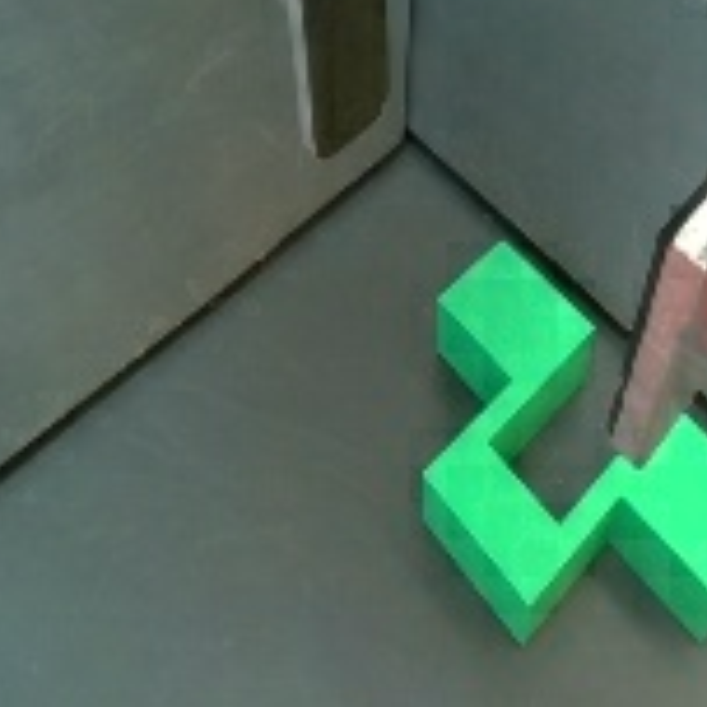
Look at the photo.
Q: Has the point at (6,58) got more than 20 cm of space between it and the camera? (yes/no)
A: Yes.
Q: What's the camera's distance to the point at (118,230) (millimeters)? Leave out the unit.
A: 369
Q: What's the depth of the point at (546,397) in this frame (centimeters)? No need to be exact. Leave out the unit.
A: 33
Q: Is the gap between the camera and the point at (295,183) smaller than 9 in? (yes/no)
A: No.
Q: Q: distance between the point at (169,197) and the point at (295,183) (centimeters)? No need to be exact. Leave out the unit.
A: 7
